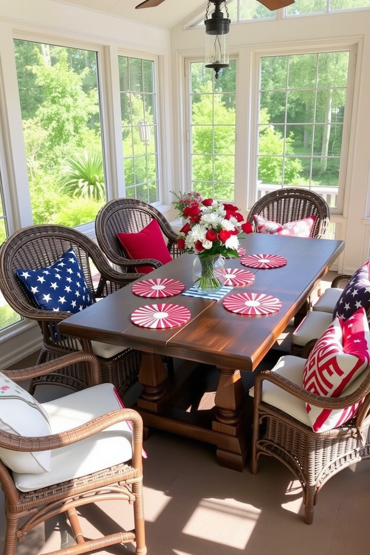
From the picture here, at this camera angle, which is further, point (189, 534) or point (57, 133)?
point (57, 133)

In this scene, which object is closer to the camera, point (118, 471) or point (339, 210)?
point (118, 471)

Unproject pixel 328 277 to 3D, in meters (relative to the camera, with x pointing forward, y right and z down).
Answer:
(4.97, 1.48, 0.00)

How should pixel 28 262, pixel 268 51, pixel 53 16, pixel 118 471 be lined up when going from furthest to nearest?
pixel 268 51 → pixel 53 16 → pixel 28 262 → pixel 118 471

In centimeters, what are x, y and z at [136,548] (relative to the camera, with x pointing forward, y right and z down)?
(188, -19, 105)

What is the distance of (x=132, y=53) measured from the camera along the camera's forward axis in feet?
15.0

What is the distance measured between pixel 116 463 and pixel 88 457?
0.34 feet

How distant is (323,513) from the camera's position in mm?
2074

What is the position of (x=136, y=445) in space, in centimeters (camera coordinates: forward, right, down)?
(179, -18, 62)

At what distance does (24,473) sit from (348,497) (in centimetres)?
140

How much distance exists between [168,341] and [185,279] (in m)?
0.80

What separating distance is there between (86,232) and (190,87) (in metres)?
2.14

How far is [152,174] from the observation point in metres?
5.23

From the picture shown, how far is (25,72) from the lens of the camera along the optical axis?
11.5ft

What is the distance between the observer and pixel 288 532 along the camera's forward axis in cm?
199

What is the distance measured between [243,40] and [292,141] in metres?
1.10

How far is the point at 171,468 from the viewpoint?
237 centimetres

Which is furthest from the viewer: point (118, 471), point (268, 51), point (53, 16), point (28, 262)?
point (268, 51)

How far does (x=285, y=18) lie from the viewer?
454 cm

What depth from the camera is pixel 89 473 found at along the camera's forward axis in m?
1.74

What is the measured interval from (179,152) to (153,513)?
4101mm

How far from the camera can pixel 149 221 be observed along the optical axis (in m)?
4.04
